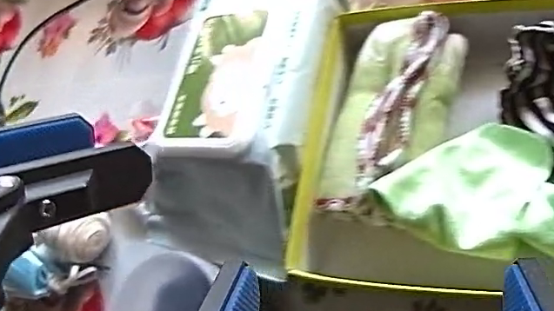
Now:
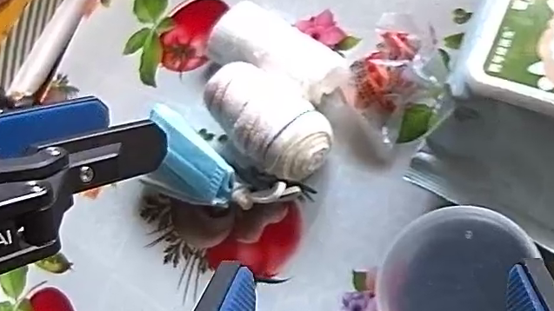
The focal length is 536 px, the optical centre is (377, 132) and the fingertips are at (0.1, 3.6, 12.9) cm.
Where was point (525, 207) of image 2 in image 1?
[237, 242]
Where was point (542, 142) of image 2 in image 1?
[224, 182]
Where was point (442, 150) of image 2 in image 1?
[166, 210]
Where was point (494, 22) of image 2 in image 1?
[174, 90]
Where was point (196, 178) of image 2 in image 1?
[22, 277]
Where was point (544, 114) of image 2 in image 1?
[212, 157]
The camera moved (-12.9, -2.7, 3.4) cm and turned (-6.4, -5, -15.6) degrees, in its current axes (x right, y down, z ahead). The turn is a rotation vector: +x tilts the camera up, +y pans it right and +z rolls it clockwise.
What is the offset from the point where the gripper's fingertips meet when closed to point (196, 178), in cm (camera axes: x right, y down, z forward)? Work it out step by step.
Same point in image 1: (22, 277)
Lens distortion: too large to triangulate
Depth by eye ≈ 29.8 cm
Right of the camera ≈ -10.5 cm
Down from the camera ≈ 2.7 cm
Offset = (right, down, depth) - fingertips = (-10.5, 2.7, 29.8) - (0.1, 3.6, 12.9) = (-10.6, -0.9, 16.9) cm
If I closed now, would that point be between the fingertips? no
